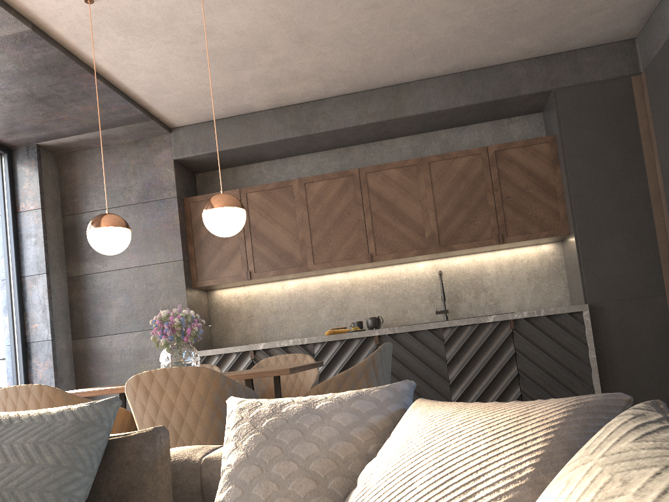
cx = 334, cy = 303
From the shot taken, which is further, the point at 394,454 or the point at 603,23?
the point at 603,23

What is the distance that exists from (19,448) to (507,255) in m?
4.59

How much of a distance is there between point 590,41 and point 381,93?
1732 millimetres

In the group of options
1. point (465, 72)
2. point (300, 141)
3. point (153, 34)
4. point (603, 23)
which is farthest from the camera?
point (300, 141)

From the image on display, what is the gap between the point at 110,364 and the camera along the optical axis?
5385 millimetres

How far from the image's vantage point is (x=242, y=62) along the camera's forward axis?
171 inches

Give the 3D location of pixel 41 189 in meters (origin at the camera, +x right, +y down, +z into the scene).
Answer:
(-2.68, -1.05, 5.27)

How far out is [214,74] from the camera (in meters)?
4.50

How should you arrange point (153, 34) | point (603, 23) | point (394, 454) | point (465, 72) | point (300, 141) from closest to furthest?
1. point (394, 454)
2. point (153, 34)
3. point (603, 23)
4. point (465, 72)
5. point (300, 141)

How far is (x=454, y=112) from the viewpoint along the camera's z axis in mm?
5026

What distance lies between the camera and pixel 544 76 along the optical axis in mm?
4806

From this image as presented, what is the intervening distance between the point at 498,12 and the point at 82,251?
4140 mm

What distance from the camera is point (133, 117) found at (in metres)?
4.97

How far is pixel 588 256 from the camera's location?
4.64 m

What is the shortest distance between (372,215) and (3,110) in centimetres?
311

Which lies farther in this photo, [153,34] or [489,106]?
[489,106]

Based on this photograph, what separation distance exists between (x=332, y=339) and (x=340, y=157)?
73.2 inches

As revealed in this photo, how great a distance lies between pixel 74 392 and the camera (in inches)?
112

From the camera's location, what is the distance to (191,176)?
5.75 m

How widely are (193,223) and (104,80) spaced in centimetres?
150

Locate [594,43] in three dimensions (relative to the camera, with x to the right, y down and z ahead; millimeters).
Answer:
(2125, -2125, 4709)

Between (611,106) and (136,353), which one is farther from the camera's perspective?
(136,353)

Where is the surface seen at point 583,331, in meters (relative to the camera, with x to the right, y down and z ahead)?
(1.97, 0.22, 4.57)
